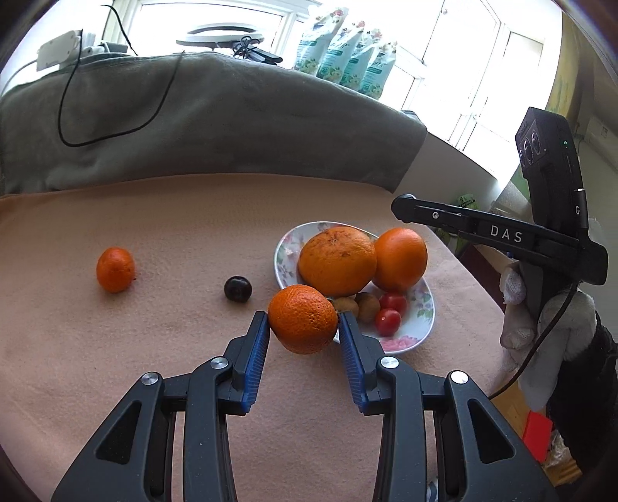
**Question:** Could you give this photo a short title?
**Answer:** Gripper picking fruit at a table

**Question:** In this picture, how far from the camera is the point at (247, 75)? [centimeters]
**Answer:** about 23.5 cm

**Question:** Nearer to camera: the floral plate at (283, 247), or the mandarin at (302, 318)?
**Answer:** the mandarin

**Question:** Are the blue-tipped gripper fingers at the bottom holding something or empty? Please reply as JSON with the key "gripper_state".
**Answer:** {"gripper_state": "holding something"}

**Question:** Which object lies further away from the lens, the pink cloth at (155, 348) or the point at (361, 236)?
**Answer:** the point at (361, 236)

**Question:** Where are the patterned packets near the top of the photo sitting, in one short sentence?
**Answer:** They stand in a row behind the grey padded backrest, in front of the window.

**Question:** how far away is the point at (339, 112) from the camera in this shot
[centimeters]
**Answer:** about 33.1 cm

